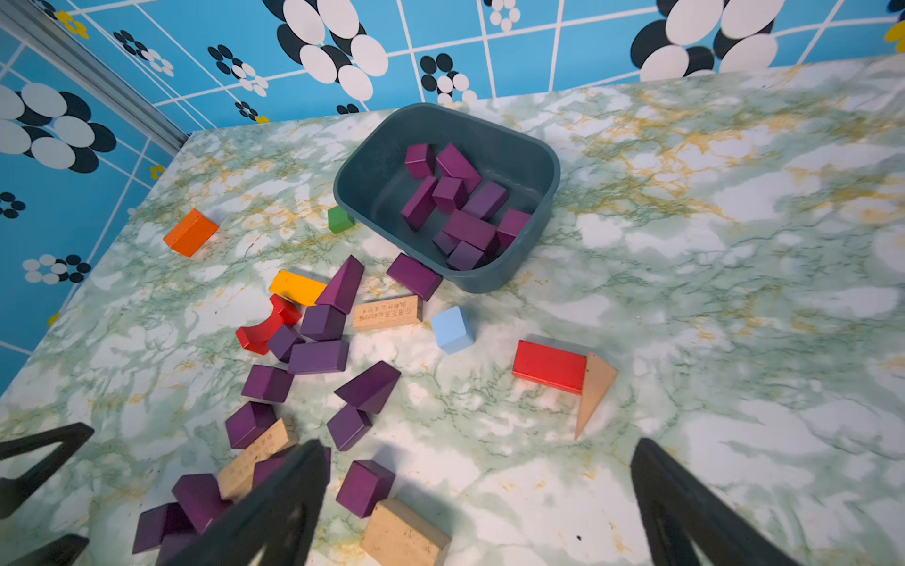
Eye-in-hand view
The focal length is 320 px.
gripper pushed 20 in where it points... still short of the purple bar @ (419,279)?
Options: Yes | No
No
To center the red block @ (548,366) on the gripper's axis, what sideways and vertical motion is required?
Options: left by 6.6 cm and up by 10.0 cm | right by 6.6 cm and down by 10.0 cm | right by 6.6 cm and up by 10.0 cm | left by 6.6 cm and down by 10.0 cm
right by 6.6 cm and down by 10.0 cm
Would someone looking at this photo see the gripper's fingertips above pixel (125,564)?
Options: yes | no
yes
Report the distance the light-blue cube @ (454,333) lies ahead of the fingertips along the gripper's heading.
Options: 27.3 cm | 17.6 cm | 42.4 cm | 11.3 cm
17.6 cm
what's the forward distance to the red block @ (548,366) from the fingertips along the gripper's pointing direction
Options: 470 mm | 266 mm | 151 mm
151 mm
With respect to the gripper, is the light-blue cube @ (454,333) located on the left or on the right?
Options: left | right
left
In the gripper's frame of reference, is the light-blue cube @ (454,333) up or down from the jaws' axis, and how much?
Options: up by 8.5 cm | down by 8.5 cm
down by 8.5 cm
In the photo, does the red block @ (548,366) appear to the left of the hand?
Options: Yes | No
No
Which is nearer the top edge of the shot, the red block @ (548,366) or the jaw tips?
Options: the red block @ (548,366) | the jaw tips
the red block @ (548,366)
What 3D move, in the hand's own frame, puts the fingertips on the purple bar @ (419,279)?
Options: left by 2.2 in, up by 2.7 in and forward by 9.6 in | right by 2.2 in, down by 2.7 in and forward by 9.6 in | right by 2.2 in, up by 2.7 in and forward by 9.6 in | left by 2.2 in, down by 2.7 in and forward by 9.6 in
left by 2.2 in, down by 2.7 in and forward by 9.6 in
